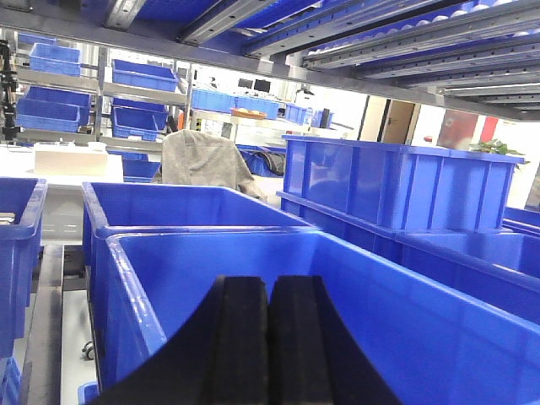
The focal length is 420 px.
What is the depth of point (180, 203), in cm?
95.1
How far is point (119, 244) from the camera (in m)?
0.493
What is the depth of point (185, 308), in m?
0.589
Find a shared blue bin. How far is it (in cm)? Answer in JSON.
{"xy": [400, 187], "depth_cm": 77.3}
